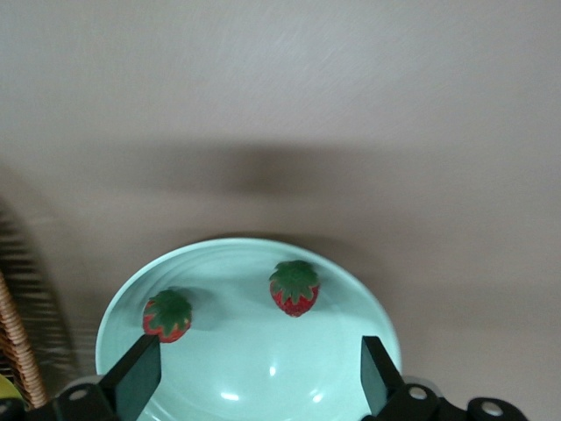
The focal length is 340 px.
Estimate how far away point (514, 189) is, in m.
0.207
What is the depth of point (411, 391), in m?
0.105
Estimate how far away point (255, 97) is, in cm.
19.4
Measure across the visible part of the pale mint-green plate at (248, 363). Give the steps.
Physical span ≈ 18.1 cm
Edge pixels: (99, 329), (393, 329)
Apparent span = 393 - 99 = 294 px
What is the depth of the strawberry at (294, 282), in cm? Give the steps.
Physical span ≈ 3.3 cm
Edge pixels: (293, 261), (296, 316)
Apparent span = √((296 - 293)² + (316 - 261)²) = 55 px
Depth = focal length · physical span / apparent span = 340 · 3.3 / 55 = 20.4 cm
